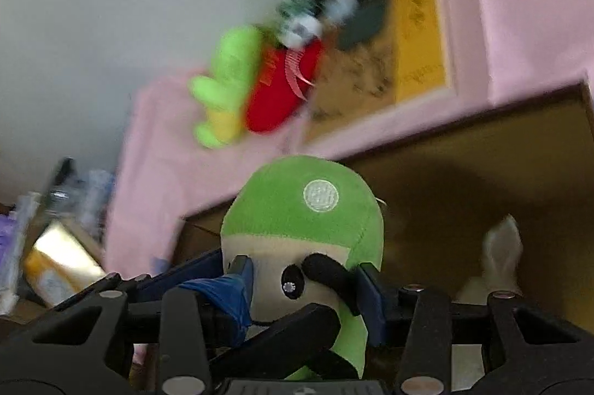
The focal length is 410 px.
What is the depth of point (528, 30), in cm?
29.1
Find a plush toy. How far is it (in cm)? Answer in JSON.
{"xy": [223, 93], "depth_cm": 52.4}
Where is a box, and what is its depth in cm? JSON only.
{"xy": [530, 160], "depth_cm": 18.1}
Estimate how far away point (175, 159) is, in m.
0.65
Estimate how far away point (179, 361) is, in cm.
6.7
